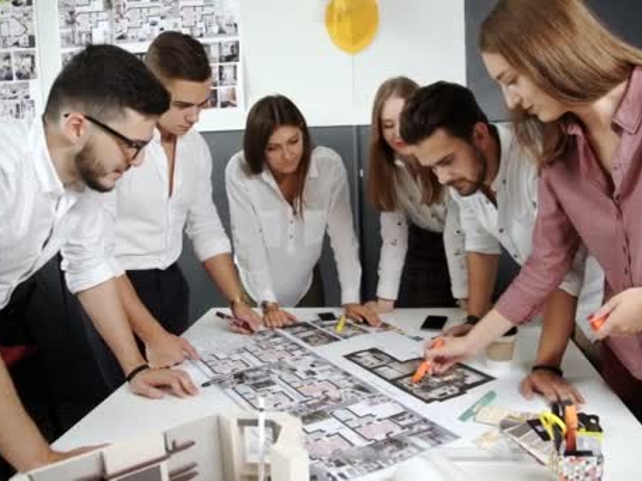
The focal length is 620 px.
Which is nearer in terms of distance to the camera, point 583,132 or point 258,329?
point 583,132

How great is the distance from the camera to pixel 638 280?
1.08 m

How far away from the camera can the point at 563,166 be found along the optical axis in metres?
1.18

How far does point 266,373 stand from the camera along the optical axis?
1414mm

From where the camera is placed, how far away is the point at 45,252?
1404 millimetres

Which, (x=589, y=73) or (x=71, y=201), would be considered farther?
(x=71, y=201)

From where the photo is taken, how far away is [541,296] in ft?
4.23

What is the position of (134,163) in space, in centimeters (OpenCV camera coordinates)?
(-38, -16, 131)

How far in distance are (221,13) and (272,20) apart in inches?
9.5

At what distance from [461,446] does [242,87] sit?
228 cm

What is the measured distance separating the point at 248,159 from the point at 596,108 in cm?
123

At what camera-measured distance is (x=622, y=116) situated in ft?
3.37

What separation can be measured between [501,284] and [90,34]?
7.41 ft

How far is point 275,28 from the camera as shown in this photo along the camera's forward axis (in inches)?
114

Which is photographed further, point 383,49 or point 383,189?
point 383,49

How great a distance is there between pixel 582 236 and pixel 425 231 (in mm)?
1090

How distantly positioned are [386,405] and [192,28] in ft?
7.63

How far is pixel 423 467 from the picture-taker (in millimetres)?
770

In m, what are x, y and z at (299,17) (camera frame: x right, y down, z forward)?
(-0.10, -1.02, 2.86)

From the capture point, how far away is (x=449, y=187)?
5.71 ft

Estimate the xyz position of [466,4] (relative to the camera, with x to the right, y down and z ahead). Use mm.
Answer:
(642, -1039, 2715)

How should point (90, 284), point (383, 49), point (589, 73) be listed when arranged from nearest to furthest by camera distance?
point (589, 73) → point (90, 284) → point (383, 49)

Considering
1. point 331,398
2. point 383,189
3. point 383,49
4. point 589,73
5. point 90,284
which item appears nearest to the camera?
point 589,73
